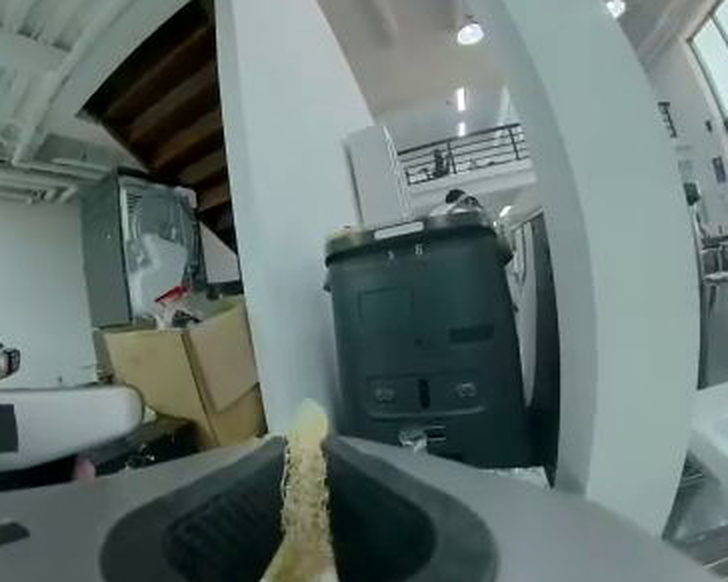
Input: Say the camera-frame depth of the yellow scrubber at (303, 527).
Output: Roughly 0.095 metres.
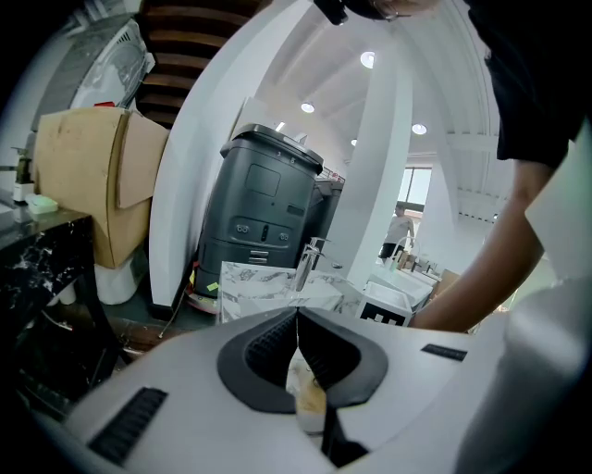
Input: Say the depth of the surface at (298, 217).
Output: Roughly 0.789 metres.
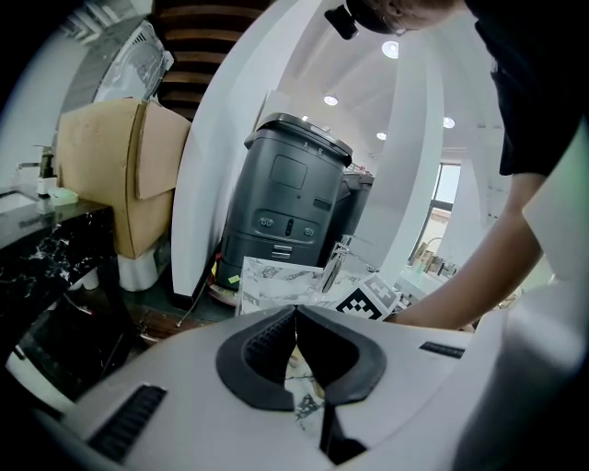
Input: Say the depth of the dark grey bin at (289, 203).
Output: Roughly 0.641 metres.
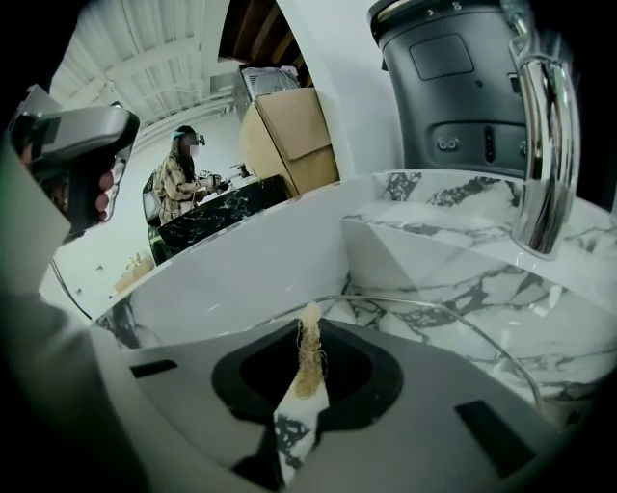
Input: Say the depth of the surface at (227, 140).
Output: Roughly 2.221 metres.
